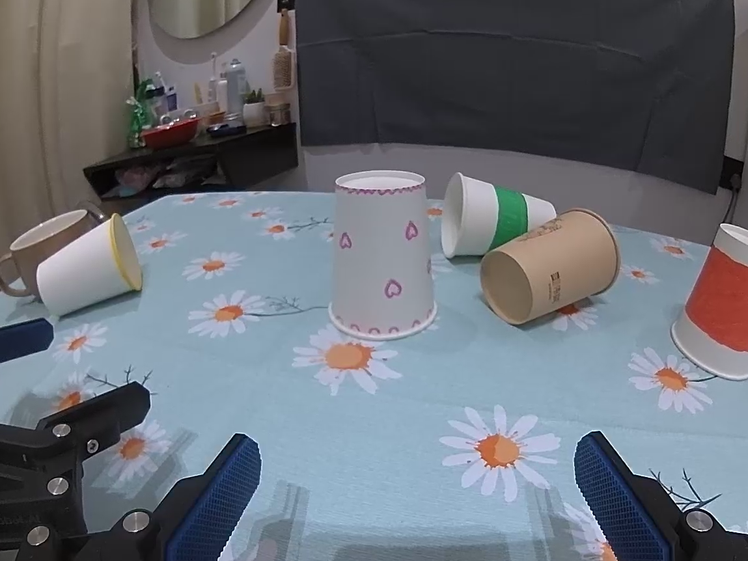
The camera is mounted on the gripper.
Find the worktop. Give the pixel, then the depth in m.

x=414, y=414, 0.193 m

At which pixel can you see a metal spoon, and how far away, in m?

No metal spoon in this image

